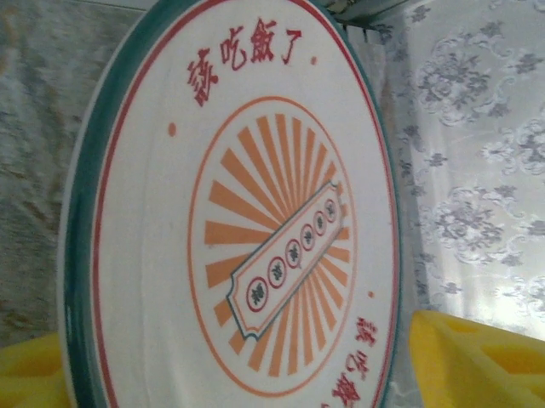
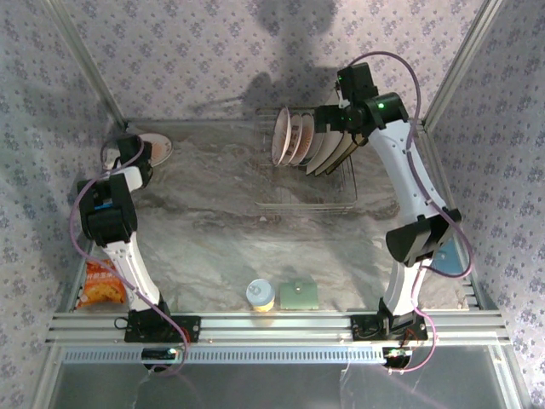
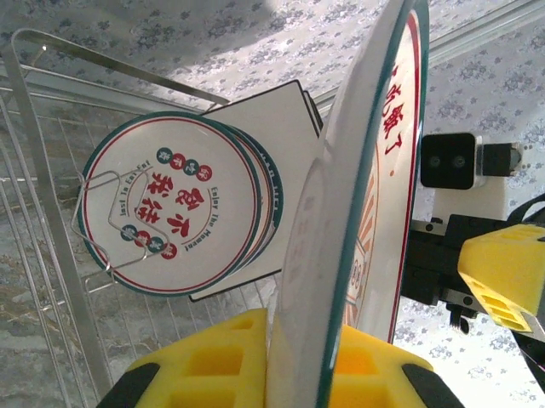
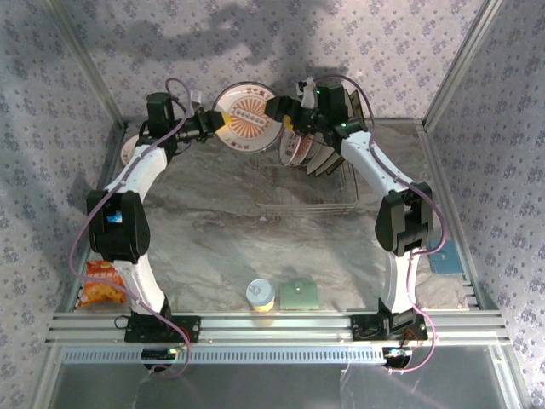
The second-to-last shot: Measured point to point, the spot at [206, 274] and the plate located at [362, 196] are 299 mm apart.
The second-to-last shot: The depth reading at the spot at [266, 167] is 371 mm.
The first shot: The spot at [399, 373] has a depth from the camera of 250 mm.
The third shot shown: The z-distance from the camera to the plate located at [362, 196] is 57 mm.
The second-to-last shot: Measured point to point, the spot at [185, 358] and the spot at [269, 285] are 582 mm apart.
